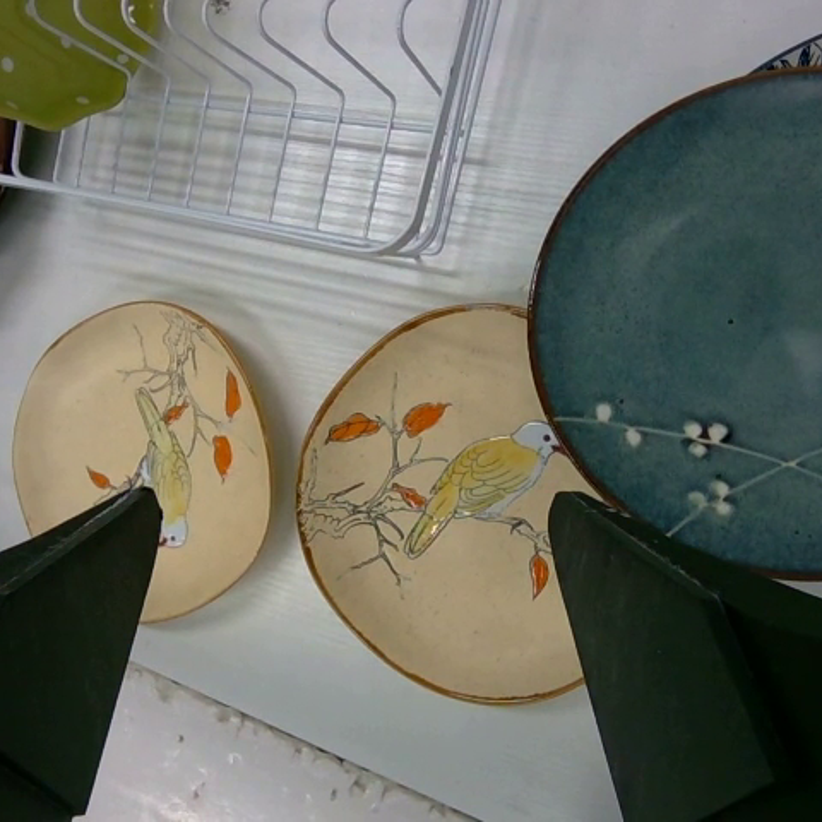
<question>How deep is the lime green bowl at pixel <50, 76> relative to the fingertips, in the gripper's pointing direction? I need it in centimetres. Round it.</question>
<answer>The lime green bowl at pixel <50, 76> is 31 centimetres ahead.</answer>
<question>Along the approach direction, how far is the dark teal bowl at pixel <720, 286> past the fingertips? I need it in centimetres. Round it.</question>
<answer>I'd say 16 centimetres.</answer>
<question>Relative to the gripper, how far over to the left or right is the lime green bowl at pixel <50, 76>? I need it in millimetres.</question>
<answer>Close to 172 millimetres left.</answer>
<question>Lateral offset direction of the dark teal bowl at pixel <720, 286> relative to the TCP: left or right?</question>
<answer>Hmm, right.</answer>
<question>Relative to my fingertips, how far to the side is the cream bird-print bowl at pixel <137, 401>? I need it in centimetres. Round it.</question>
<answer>Close to 14 centimetres left.</answer>
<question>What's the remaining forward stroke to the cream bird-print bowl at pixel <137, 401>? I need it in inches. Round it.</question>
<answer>Approx. 8 inches.</answer>
